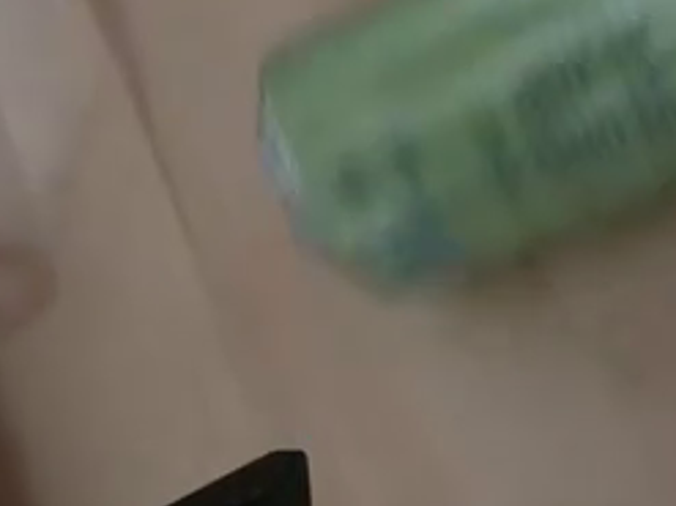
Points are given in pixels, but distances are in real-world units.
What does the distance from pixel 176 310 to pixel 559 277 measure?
114 millimetres

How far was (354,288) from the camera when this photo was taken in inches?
9.65

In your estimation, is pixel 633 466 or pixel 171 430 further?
pixel 171 430

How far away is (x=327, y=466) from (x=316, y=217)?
81 mm

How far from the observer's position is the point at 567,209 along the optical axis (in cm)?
18.1

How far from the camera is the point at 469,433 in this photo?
8.68 inches

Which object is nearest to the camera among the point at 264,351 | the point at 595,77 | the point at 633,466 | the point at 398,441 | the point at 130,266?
the point at 595,77

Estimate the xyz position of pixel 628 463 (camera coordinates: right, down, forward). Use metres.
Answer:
(0.069, 0.050, 0.200)

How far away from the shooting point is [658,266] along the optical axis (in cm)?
20.8

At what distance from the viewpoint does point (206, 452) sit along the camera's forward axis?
25.5cm

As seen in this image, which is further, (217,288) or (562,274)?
(217,288)

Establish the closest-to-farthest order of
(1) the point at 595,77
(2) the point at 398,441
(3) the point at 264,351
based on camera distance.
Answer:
(1) the point at 595,77
(2) the point at 398,441
(3) the point at 264,351

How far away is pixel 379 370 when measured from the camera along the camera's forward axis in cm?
23.6

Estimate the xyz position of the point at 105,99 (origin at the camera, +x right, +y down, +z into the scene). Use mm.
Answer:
(-70, -47, 301)

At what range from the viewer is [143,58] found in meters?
0.298

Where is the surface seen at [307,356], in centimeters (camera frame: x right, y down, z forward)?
(-0.7, 2.9, 24.7)

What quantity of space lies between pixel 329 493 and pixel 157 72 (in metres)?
0.142

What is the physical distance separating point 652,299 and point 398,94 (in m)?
0.082

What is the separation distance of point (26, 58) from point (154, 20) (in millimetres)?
50

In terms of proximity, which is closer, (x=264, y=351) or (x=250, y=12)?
(x=264, y=351)

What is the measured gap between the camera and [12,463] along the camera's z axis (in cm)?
28.5

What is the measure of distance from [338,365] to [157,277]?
0.217ft

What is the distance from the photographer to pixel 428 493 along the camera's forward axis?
0.222 metres
